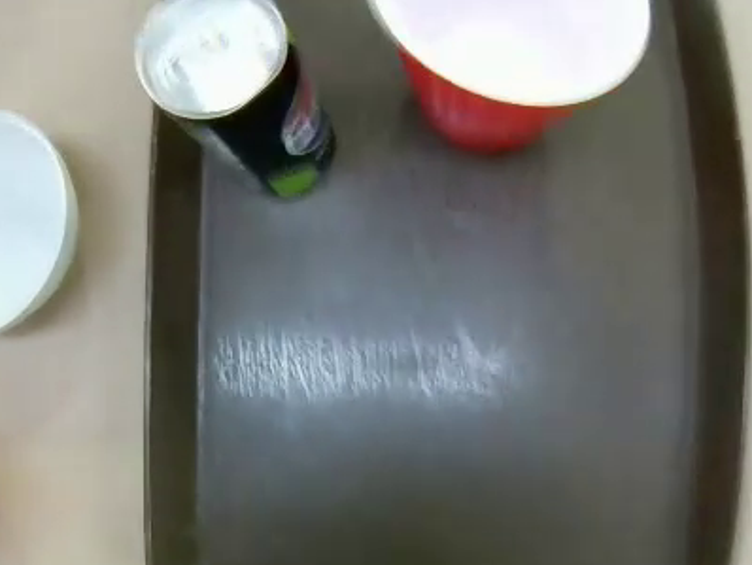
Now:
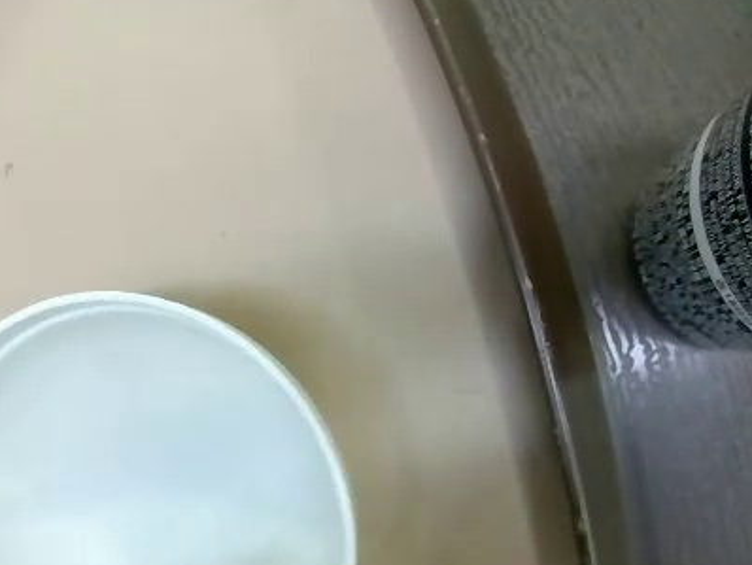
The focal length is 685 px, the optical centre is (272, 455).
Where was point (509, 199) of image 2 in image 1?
hidden
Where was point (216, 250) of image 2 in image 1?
[52, 113]
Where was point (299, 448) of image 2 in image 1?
[53, 208]
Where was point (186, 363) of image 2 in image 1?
[18, 159]
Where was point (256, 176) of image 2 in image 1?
[82, 82]
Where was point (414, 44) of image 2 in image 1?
hidden
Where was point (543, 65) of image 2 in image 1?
hidden
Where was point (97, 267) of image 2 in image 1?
out of view
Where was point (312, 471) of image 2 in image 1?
[55, 220]
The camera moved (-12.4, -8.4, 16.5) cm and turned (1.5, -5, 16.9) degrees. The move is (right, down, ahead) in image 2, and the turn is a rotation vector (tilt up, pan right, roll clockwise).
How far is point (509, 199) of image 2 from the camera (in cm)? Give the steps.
In image 1: hidden, so can't triangulate
Estimated depth: about 16.1 cm
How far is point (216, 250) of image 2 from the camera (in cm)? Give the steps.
In image 1: (52, 113)
Lens distortion: too large to triangulate
Estimated depth: about 18.3 cm
